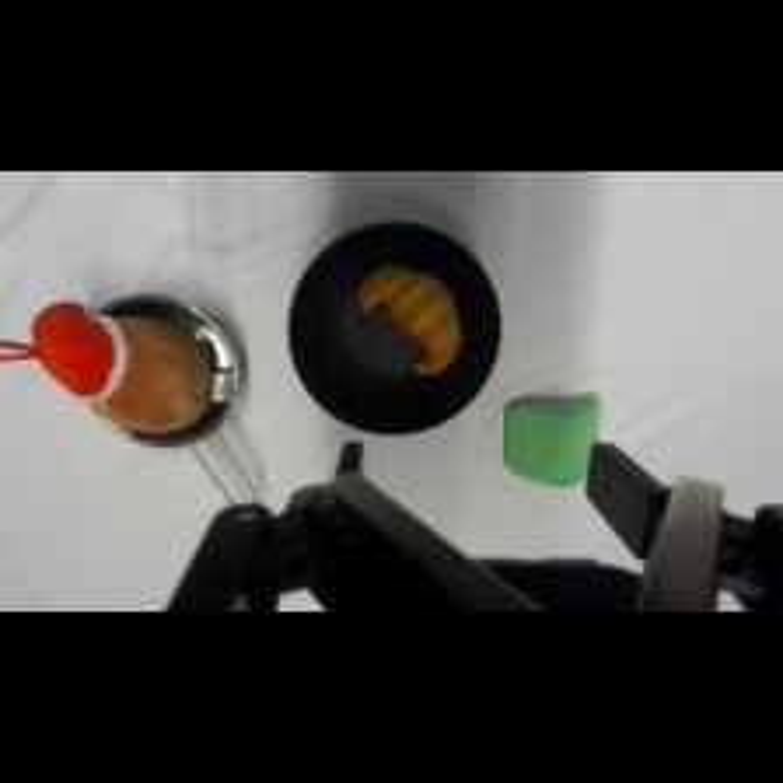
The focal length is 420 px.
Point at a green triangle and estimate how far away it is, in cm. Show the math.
Location: (550, 438)
Edges: (505, 440), (595, 440)
Size in pixels = 595 - 505 = 90 px
Real size ≈ 8.8 cm
Depth = focal length × real size / size in pixels = 420 × 8.8 / 90 = 41.1 cm
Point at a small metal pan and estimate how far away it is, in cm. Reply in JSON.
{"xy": [207, 358], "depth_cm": 39.3}
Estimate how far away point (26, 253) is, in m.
0.376
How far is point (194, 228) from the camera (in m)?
0.378
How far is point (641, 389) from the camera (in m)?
0.442
